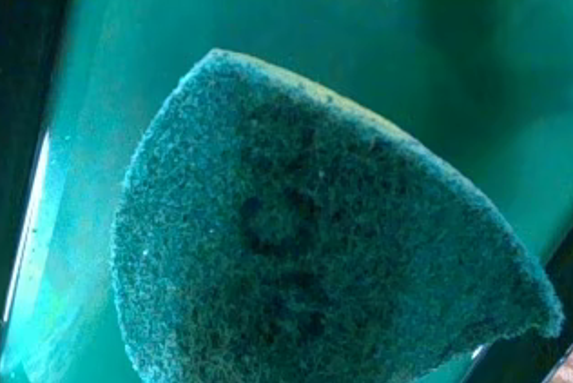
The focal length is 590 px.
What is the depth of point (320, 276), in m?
0.07
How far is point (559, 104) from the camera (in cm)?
16.6
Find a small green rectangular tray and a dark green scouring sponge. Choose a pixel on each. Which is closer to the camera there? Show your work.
Small green rectangular tray: pixel (570, 57), depth ≈ 16.1 cm
Dark green scouring sponge: pixel (323, 265), depth ≈ 7.3 cm
Comparison: 7.3 < 16.1
Closer to the camera: dark green scouring sponge
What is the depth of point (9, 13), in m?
0.17
